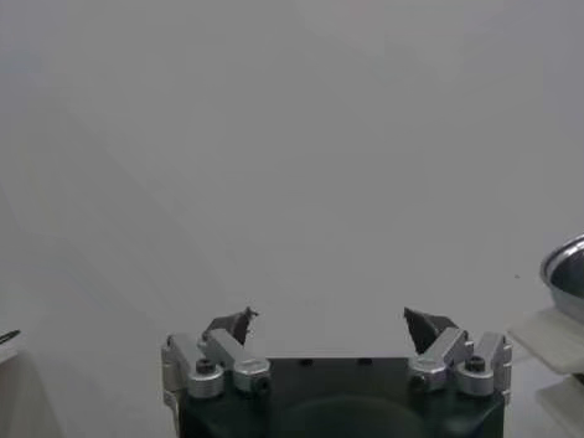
**Question:** Checking: how far is the spot at pixel 520,192 from my camera right now? I need it in metres.
**Answer:** Approx. 0.608 metres

**Question:** The spot at pixel 516,92 and the spot at pixel 293,236: distance? I need it in metres.
**Answer:** Approx. 0.395 metres

**Question:** For the log: distance between the spot at pixel 520,192 and the spot at pixel 453,44? I need it in metres.
**Answer:** Approx. 0.244 metres

**Question:** depth from camera for the spot at pixel 293,236
I need it in metres.
**Answer:** Approx. 0.613 metres

